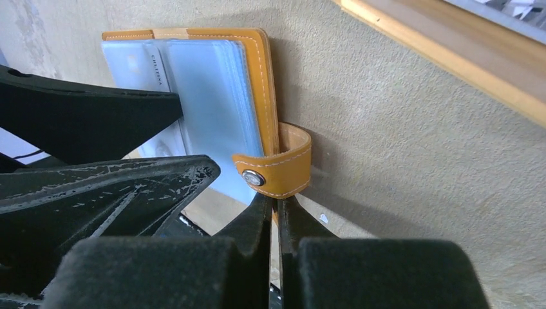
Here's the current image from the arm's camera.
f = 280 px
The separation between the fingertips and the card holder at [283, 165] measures 4 centimetres.
